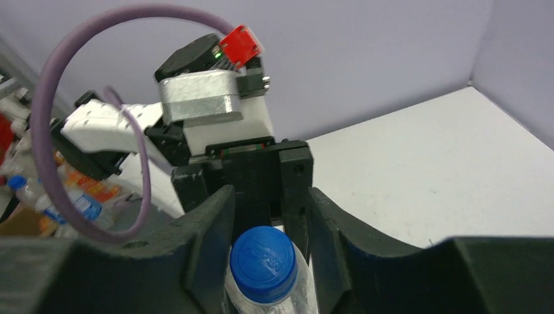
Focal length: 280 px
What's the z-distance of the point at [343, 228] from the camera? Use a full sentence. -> The distance between the camera and the point at [343, 228] comes out to 88 millimeters.
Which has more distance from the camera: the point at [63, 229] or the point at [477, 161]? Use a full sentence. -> Comparing how far the point at [477, 161] and the point at [63, 229] are from the camera, the farther is the point at [63, 229].
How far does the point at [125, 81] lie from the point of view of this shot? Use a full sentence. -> The photo places the point at [125, 81] at a depth of 638 millimeters.
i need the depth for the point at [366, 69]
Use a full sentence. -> The depth of the point at [366, 69] is 742 millimeters.
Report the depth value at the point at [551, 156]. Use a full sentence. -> The point at [551, 156] lies at roughly 627 millimeters from the camera.
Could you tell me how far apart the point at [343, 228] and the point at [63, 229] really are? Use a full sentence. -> The vector from the point at [343, 228] to the point at [63, 229] has a length of 1030 millimeters.
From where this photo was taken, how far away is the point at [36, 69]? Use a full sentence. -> The distance from the camera to the point at [36, 69] is 579 millimeters.
